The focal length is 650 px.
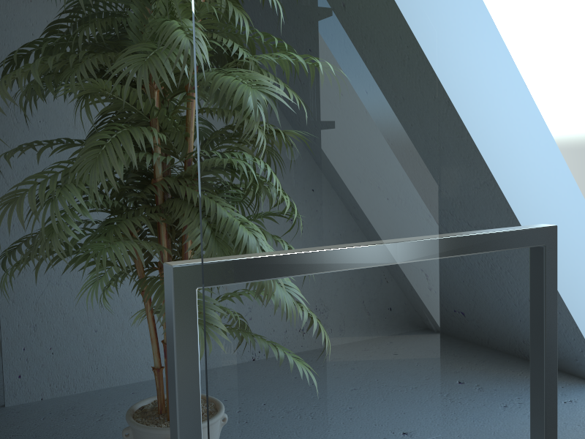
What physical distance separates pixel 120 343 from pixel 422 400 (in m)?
2.29

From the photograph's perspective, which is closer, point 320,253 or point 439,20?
point 320,253

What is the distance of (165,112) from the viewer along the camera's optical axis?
1688 mm

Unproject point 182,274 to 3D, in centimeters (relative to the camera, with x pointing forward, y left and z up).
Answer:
(73, 12, -6)

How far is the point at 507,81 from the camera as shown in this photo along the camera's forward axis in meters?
0.82

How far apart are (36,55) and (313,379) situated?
1.44 m

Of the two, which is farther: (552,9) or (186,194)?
(186,194)

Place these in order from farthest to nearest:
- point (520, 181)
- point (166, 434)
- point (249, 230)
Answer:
point (166, 434), point (520, 181), point (249, 230)

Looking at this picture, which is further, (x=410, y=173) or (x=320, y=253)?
(x=410, y=173)

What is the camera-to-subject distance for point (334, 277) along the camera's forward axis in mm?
704

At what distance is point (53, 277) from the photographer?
8.82ft

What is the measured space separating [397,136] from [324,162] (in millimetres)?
102

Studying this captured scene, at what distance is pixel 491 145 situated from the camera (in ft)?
2.65

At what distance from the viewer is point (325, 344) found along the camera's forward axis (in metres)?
0.70

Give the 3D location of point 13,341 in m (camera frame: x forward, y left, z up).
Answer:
(2.63, 1.15, -0.50)

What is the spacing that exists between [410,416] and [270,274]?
259 mm

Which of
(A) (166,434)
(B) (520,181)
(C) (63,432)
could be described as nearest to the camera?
(B) (520,181)

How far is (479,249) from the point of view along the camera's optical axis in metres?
0.81

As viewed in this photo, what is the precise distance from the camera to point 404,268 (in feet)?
2.47

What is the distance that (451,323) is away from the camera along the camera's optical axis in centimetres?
79

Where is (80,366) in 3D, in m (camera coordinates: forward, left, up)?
(2.77, 0.91, -0.63)

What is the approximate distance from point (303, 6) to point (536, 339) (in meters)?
0.53

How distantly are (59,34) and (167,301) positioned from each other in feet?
4.01
